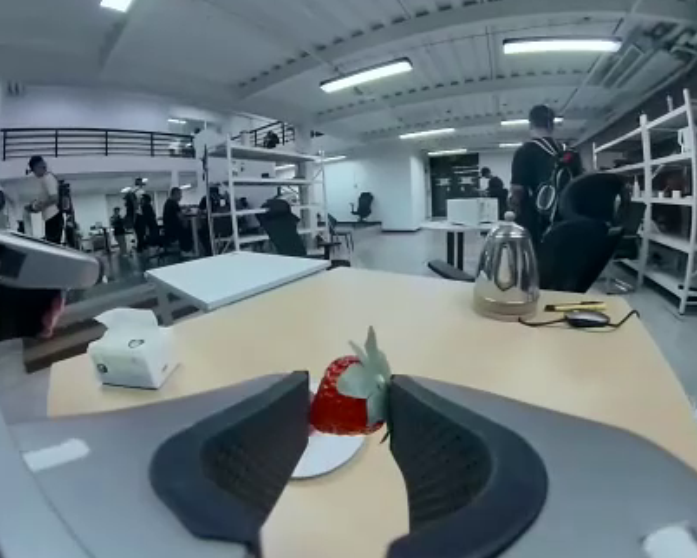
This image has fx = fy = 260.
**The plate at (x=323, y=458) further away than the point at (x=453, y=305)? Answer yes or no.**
no

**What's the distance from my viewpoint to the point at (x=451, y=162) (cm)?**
about 463.5 cm

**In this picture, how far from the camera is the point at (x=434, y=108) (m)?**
about 4.100 m

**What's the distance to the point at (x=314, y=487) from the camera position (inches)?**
about 9.3 in

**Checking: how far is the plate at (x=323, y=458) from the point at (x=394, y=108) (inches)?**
about 197.1 in

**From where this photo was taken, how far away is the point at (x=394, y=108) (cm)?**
about 401.9 cm

